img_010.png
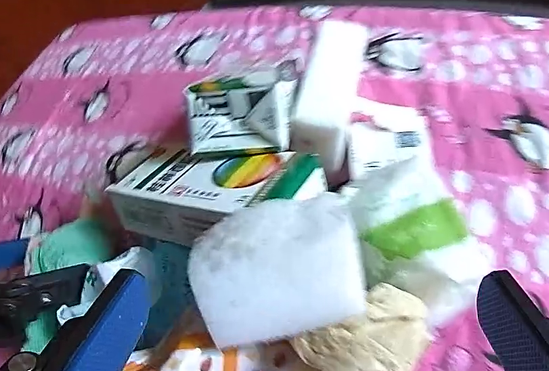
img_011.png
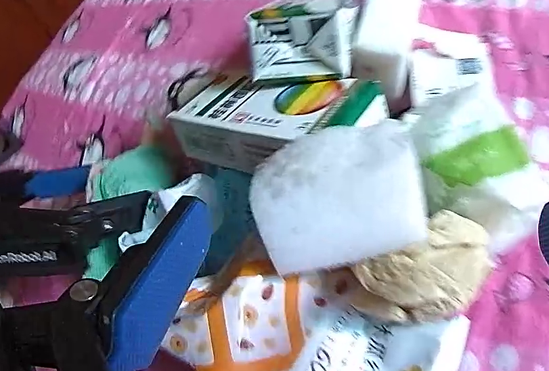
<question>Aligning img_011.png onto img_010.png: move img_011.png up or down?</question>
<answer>down</answer>
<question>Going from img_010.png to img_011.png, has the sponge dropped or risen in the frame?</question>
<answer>risen</answer>
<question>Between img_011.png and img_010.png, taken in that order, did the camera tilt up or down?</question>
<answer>up</answer>
